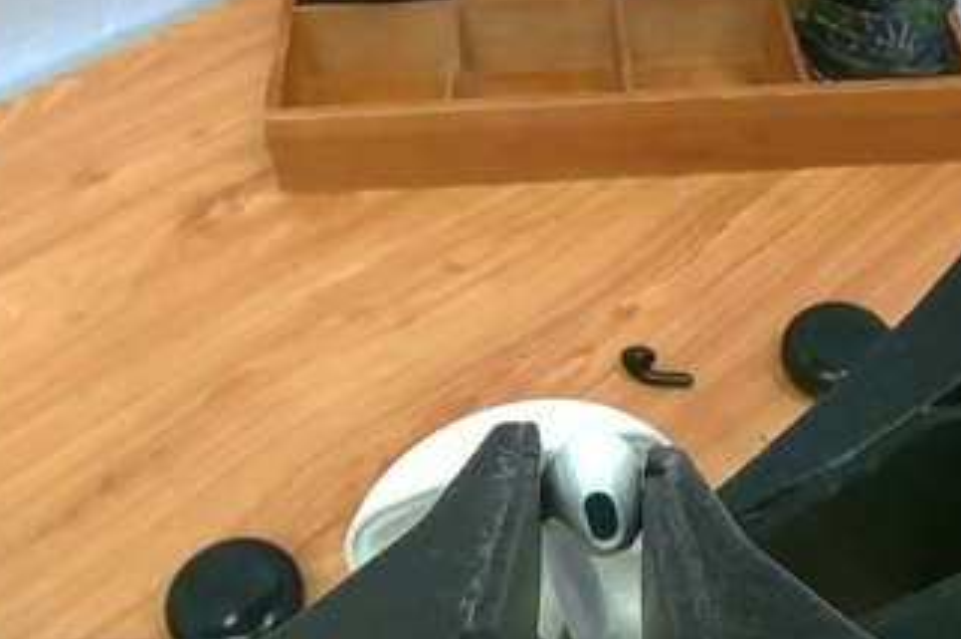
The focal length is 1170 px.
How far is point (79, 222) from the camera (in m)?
0.562
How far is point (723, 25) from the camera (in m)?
0.618
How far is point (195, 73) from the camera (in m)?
0.639
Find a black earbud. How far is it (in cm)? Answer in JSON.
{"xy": [643, 362], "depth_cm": 49.7}
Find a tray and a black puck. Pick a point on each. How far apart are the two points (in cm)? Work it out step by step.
Tray: at (541, 73), depth: about 63.2 cm
Black puck: at (237, 592), depth: about 41.1 cm
Difference in the image plane: about 25.0 cm
Depth difference = 63.2 - 41.1 = 22.1 cm
Distance = sqrt(difference in the image plane^2 + depth difference^2) = sqrt(25.0^2 + 22.1^2) = 33.4 cm
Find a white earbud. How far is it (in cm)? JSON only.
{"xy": [589, 482], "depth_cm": 13.7}
